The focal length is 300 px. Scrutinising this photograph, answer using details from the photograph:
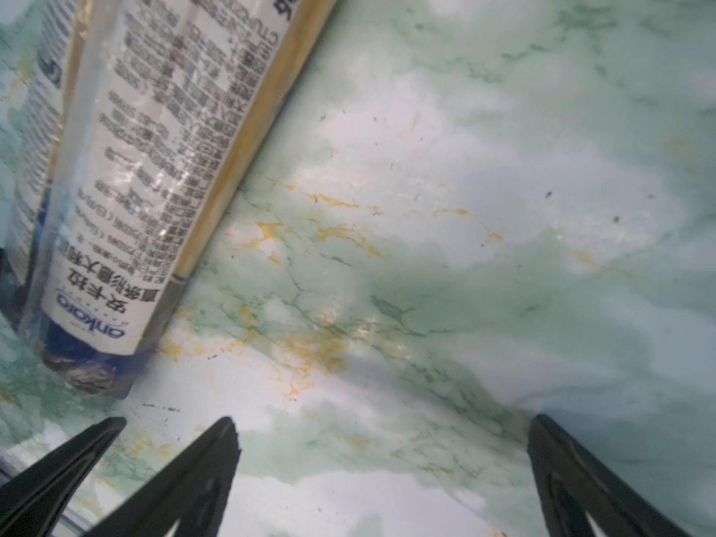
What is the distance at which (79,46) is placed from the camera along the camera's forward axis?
89 mm

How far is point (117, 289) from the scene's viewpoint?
11.9cm

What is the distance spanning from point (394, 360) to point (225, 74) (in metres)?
0.100

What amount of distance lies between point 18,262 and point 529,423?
0.204m

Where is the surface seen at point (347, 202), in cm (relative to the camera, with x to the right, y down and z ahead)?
(-0.3, -2.2, 10.6)

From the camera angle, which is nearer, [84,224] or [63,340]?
[84,224]

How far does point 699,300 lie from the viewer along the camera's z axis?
0.249 ft

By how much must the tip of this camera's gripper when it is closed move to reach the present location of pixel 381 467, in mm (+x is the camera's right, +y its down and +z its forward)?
(5, 26, 27)

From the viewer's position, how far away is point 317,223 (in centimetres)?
11.2

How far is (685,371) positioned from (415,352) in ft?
0.248

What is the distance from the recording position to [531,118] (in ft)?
0.268

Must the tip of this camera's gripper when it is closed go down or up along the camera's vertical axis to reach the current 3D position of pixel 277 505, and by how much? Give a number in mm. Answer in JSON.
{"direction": "down", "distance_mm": 57}

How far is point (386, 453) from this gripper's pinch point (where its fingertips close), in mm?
32

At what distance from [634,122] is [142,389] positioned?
230 millimetres

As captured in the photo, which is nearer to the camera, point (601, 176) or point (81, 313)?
point (601, 176)

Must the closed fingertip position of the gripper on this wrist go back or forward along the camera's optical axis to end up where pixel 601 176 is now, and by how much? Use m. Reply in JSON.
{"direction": "back", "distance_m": 0.017}

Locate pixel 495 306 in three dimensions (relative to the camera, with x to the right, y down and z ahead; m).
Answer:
(0.044, 0.011, 0.095)

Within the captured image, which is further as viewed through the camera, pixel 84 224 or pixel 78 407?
pixel 78 407

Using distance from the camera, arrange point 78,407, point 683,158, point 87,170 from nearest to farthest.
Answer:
point 683,158, point 87,170, point 78,407

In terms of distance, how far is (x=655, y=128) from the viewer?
72mm

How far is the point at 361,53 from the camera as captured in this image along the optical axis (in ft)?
0.311

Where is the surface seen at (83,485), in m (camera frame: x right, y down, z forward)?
(-0.182, 0.134, 0.210)

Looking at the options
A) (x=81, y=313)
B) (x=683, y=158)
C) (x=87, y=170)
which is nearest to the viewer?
(x=683, y=158)

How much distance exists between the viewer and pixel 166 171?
97 millimetres

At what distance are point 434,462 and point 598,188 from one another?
10.2 centimetres

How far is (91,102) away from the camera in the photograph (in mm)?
92

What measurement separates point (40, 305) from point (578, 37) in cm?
20.9
